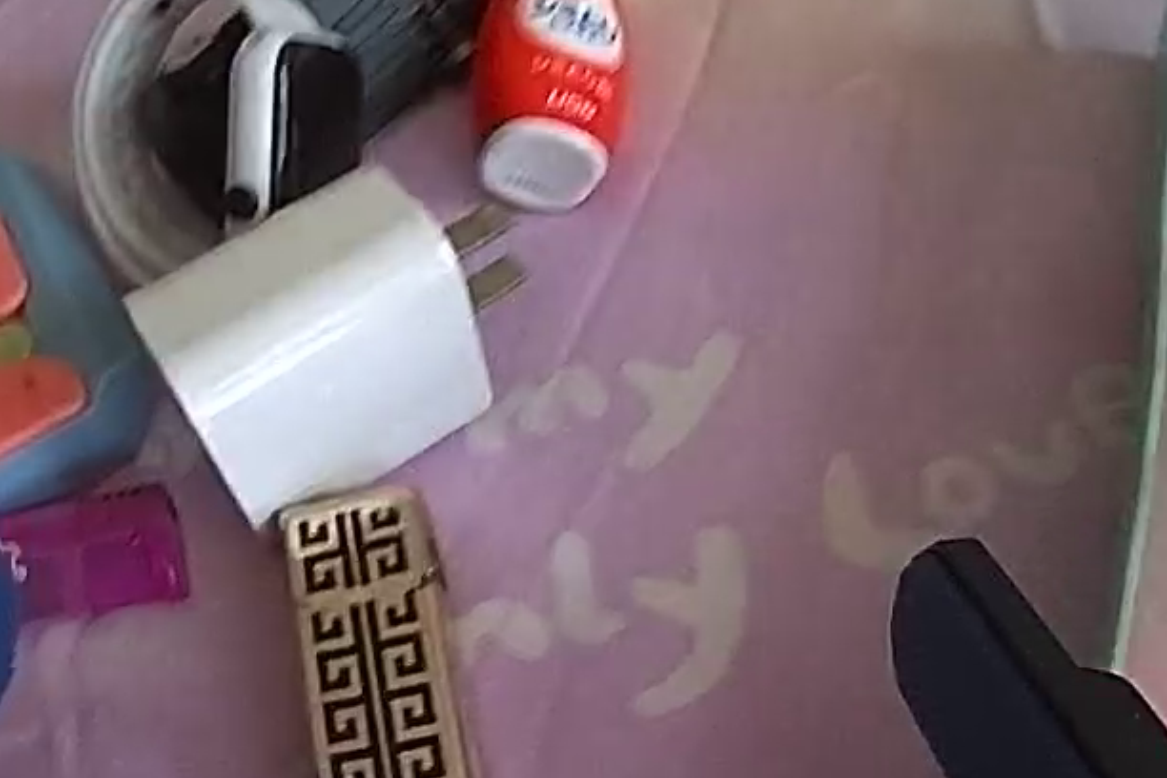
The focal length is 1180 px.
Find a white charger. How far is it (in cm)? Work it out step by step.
Pixel: (323, 351)
Endpoints: (191, 423), (464, 269)
Size in pixels = sqrt((464 - 191)**2 + (423 - 269)**2) = 313 px
True size ~ 4.2 cm
Distance = focal length * true size / size in pixels = 1180 * 4.2 / 313 = 15.8 cm
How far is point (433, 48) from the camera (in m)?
0.217
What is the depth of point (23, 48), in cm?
25.0
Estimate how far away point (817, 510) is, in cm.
15.9
